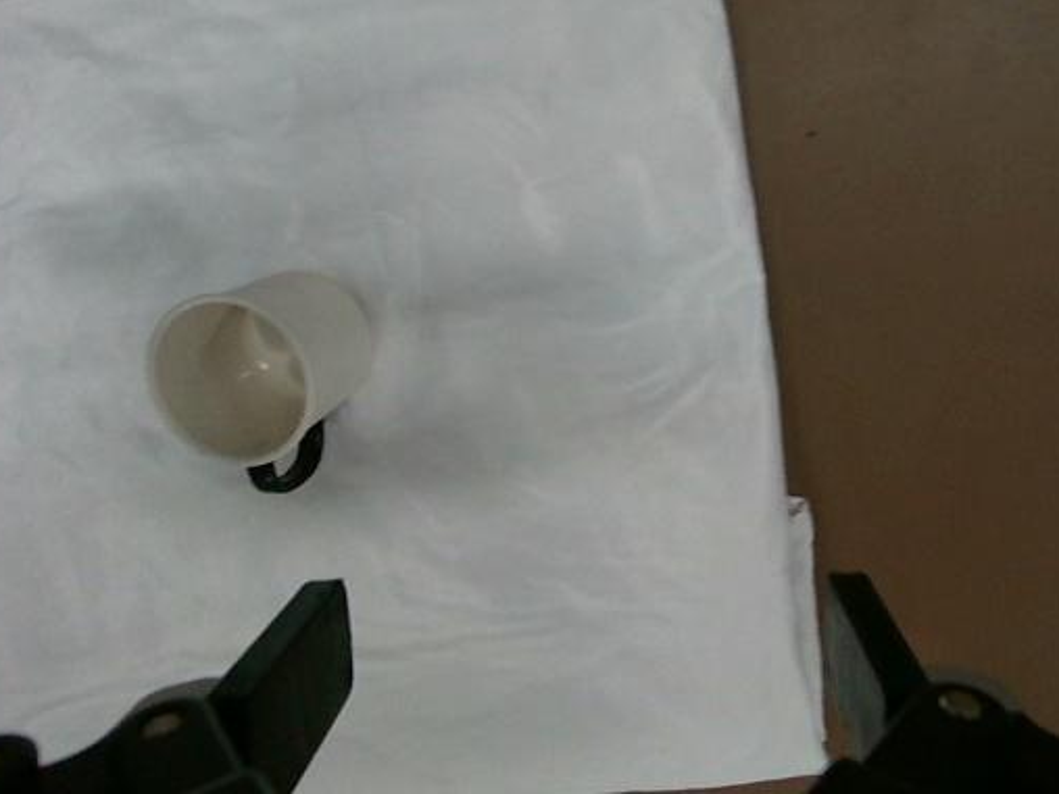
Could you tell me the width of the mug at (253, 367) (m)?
Approx. 0.102 meters
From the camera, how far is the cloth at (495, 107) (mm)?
Approx. 477 millimeters
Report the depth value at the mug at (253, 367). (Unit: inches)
Approx. 19.5 inches
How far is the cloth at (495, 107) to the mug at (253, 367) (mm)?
Approx. 219 millimeters
